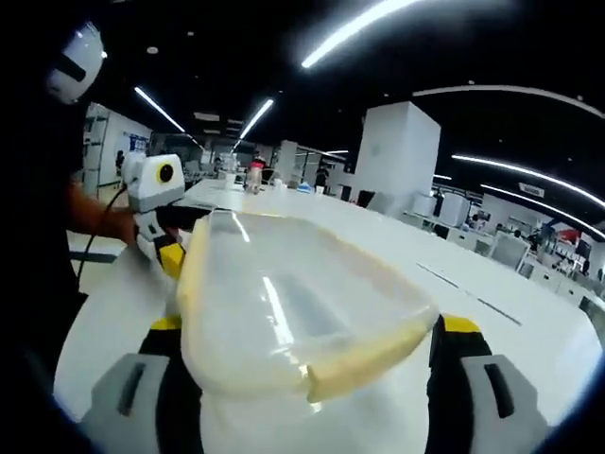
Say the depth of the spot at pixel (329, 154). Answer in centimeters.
563.3 centimeters
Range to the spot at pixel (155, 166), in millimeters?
167 millimeters
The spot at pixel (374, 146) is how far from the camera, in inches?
126.1 inches
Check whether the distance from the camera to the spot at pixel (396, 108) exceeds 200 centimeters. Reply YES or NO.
YES
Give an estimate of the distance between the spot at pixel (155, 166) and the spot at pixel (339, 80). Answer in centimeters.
354.3 centimeters
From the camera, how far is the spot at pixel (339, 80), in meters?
2.651 meters
